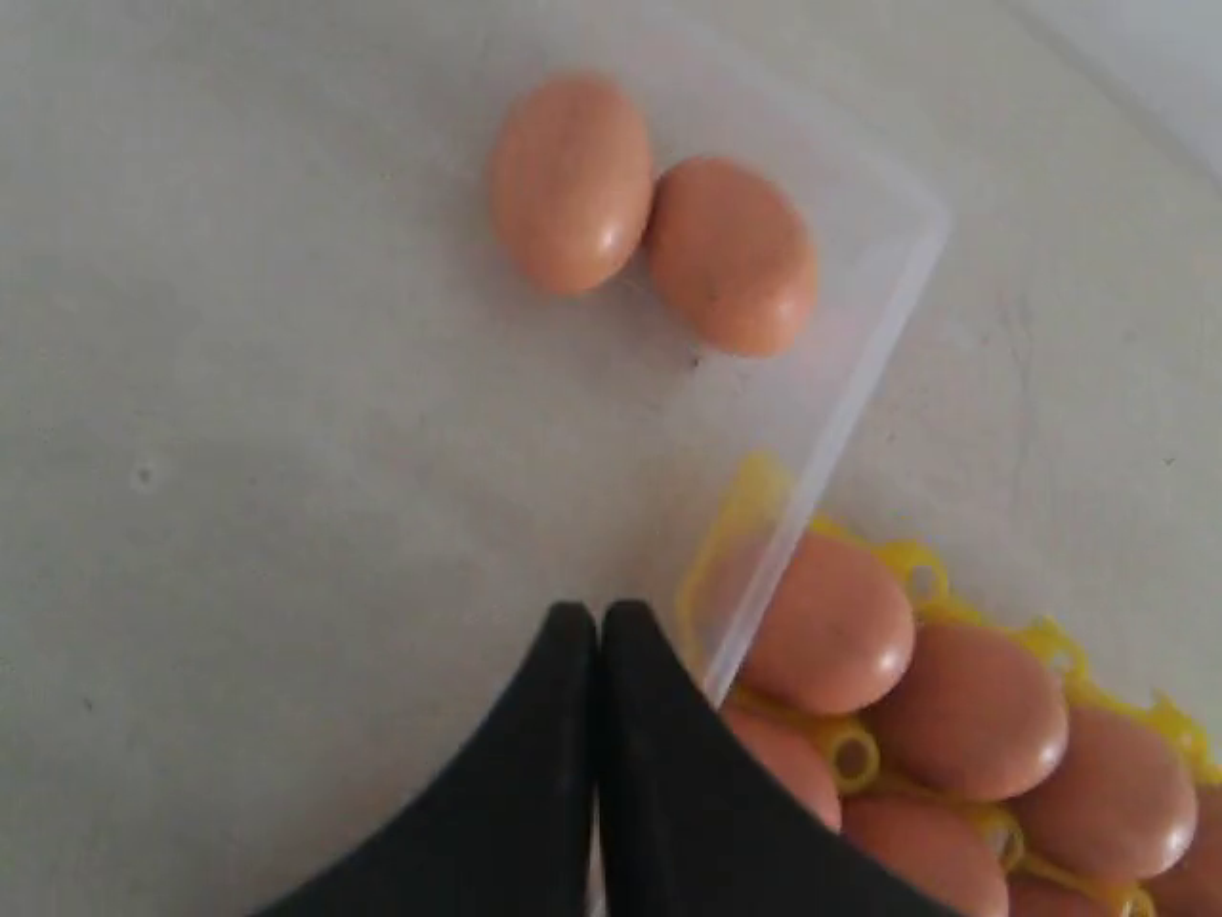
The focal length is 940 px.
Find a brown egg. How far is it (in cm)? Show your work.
Position in the image: (569, 167)
Edges: (570, 73), (570, 293)
Apparent span = 293 - 73 = 220 px
Actual span ≈ 5.2 cm
Depth = focal length × actual span / apparent span = 940 × 5.2 / 220 = 22.2 cm
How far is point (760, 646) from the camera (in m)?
0.216
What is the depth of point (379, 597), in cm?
23.8
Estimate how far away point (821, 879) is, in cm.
6.4
